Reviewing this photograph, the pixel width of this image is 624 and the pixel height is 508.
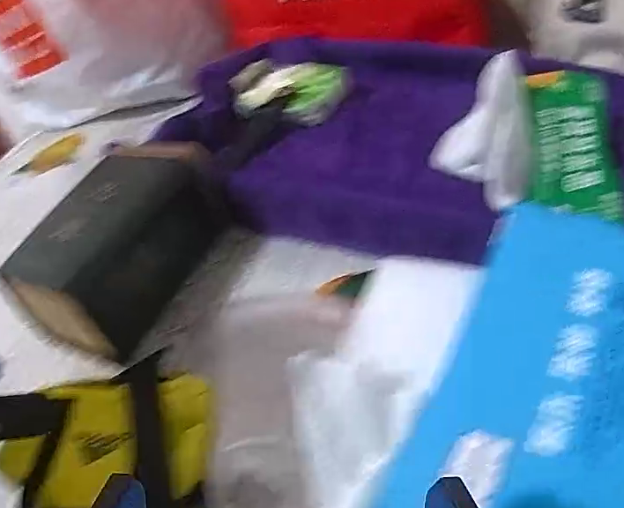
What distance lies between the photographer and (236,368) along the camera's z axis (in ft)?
0.863

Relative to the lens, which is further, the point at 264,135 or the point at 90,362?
the point at 264,135

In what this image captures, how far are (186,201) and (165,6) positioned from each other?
0.271m

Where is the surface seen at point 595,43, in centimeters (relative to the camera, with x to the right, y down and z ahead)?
(21.2, -16.7, 35.0)

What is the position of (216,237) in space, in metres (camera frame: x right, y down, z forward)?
(-0.059, -0.011, 0.334)

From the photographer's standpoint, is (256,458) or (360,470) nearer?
(360,470)

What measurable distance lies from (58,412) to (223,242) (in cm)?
15.9

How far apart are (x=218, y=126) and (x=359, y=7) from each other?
159 millimetres

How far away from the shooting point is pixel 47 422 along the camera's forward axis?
7.81 inches

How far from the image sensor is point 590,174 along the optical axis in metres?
0.264

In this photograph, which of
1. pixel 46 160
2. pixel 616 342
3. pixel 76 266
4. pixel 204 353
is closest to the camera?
pixel 616 342

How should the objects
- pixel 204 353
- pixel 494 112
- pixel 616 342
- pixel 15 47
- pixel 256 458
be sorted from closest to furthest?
pixel 616 342
pixel 256 458
pixel 204 353
pixel 494 112
pixel 15 47

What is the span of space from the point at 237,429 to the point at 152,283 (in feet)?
0.324

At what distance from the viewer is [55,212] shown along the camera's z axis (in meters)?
0.294

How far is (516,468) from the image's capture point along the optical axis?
0.141 meters

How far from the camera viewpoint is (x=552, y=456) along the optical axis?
5.54 inches

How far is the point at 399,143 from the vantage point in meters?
0.370

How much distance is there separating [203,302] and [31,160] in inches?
13.25

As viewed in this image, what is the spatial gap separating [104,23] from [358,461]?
425 millimetres

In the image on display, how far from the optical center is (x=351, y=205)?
0.937 ft

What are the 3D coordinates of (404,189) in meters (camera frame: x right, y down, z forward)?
(0.057, -0.041, 0.332)

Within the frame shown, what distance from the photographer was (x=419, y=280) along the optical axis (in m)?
0.240

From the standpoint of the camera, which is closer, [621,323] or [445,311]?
[621,323]
